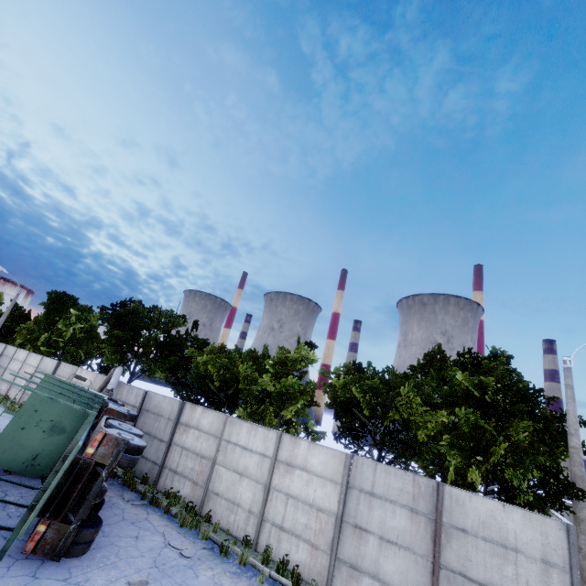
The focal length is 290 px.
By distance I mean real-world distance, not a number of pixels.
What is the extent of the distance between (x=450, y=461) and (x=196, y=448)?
10.6 metres

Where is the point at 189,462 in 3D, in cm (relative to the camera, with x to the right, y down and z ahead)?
(-450, 735, 1268)

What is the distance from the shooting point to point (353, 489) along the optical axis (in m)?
9.48

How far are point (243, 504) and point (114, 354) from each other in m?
16.4

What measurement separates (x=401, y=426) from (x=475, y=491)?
10.2 ft

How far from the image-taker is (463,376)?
37.9 feet

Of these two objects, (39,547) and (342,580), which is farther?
(342,580)

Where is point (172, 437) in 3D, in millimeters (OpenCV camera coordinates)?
(-5605, 6714, 13641)

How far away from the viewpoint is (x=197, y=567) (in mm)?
8273

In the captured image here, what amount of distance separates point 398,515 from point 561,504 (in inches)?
198

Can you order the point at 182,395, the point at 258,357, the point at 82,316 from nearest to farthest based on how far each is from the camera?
1. the point at 258,357
2. the point at 182,395
3. the point at 82,316

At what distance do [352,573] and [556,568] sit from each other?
501 cm

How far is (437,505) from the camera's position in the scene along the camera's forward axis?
329 inches

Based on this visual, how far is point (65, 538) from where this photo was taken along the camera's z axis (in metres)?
6.91

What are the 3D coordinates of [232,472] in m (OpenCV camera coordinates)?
(-2.39, 7.06, 11.49)

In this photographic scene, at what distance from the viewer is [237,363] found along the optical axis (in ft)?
59.8

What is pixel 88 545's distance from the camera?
754cm

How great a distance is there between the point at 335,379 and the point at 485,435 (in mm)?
6456

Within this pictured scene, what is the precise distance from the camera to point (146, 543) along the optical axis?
8.77m

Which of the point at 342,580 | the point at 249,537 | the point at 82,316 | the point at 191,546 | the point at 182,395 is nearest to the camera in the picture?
the point at 342,580

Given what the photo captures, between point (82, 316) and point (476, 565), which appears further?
point (82, 316)

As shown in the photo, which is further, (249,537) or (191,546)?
(249,537)

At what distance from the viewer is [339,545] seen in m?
8.95
